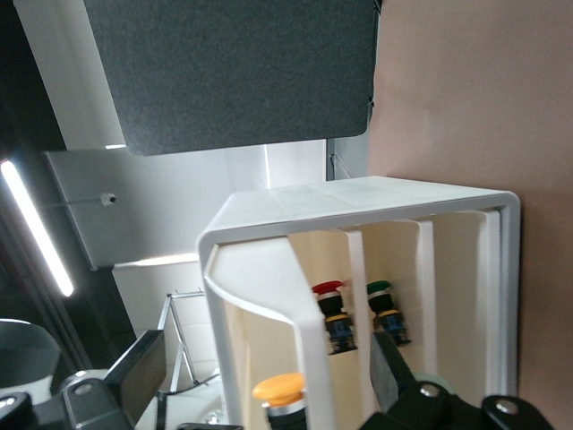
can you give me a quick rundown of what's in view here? the camera looks sideways at a white bin with curved dividers, holding a few black parts with coloured caps. dark gripper parts show along the bottom edge, and a dark grey panel hangs across the top. a tan surface fills the right side, with a bright strip light over on the left.
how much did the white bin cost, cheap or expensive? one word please unknown
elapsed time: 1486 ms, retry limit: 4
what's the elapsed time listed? 1486 ms
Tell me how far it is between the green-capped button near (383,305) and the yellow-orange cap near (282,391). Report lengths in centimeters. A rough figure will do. Approx. 19cm.
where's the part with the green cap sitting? it's inside one of the compartments of the white bin, next to the one with the red cap.
